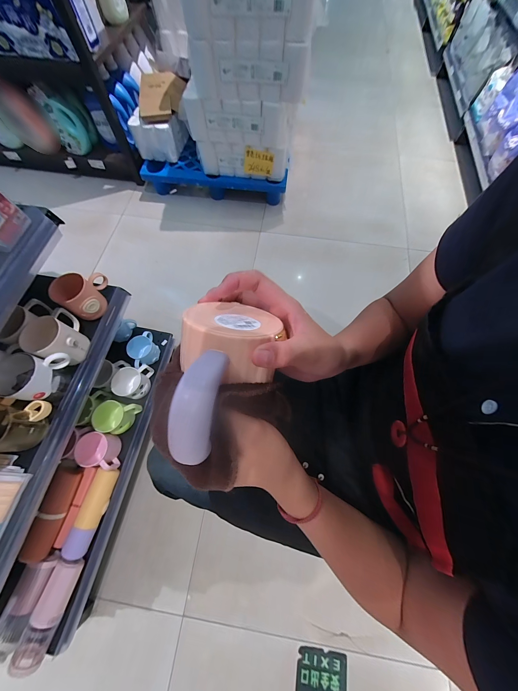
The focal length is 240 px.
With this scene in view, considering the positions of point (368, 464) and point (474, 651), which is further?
point (368, 464)

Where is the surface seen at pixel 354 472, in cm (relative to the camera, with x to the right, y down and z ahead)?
(13.6, 18.1, 34.3)

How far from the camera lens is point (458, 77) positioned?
5.207 ft

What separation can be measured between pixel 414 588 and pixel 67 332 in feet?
2.255

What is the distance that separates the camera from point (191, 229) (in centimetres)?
137.7

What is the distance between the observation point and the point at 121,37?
1.188m

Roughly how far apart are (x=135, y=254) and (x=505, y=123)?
2.029m

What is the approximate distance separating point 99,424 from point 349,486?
2.319 ft

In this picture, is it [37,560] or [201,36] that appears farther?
[201,36]

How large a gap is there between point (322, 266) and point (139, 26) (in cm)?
162.2

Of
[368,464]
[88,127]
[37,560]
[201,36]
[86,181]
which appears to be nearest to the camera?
[368,464]

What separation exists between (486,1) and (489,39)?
10.45 inches

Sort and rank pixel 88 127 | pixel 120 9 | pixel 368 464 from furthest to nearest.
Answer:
1. pixel 88 127
2. pixel 120 9
3. pixel 368 464

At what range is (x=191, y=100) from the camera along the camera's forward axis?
1.009 meters

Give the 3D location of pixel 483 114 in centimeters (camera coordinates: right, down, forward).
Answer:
(126.2, -130.2, 135.2)

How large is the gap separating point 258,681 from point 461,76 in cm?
315.8

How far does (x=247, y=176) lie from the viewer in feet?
4.274

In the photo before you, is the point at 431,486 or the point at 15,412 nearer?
the point at 431,486

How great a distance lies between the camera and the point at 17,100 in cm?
120.9

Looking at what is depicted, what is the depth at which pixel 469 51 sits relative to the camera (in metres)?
1.497

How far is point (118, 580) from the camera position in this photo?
2.624 feet

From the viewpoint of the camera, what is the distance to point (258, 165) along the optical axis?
123.6 cm

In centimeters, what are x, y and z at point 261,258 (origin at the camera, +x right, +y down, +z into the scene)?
(1.8, -54.2, 150.3)
